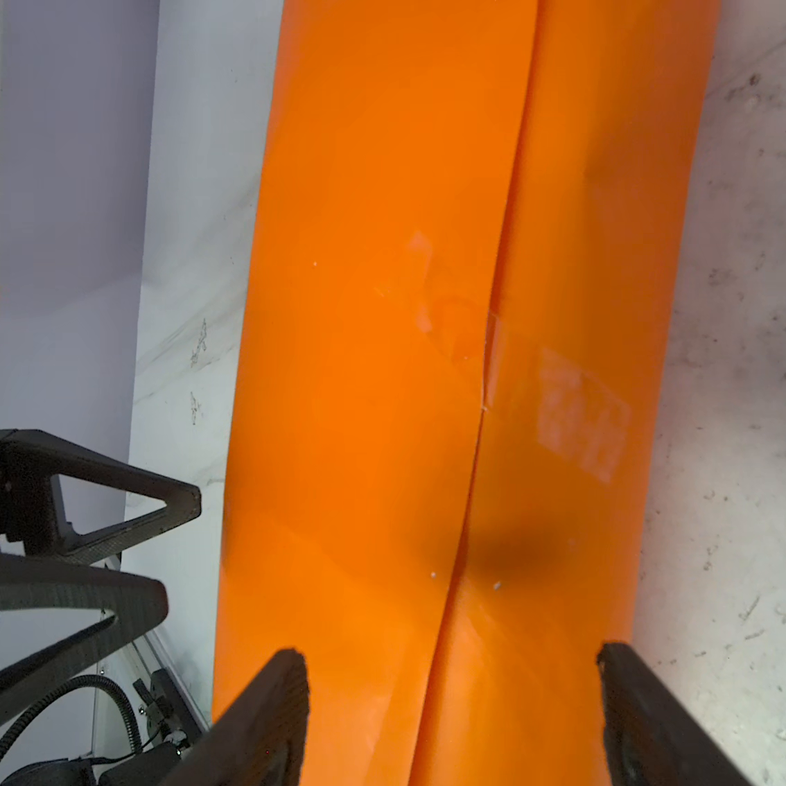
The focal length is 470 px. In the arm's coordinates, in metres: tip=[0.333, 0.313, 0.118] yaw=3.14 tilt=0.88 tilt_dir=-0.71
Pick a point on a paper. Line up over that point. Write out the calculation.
Paper: pixel (452, 652)
Spot straight below the gripper: (516, 628)
Error right in the image: about -0.015 m
Error up in the image: about -0.007 m
Image right, in the arm's axes = (cos(yaw), sin(yaw)) = (cos(3.14), sin(3.14)) = (-1.000, 0.002)
Image up, in the arm's axes = (-sin(yaw), cos(yaw)) = (-0.002, -1.000)
Move = error right * image right + error up * image up = -0.015 * (-1.000, 0.002) + (-0.007) * (-0.002, -1.000) = (0.015, 0.007) m
New position = tip + move = (0.333, 0.313) + (0.015, 0.007) = (0.348, 0.320) m
Distance to move = sqrt(0.015^2 + 0.007^2) = 0.017 m
Already lined up (within 0.02 m)? 0.017 < 0.02, so yes
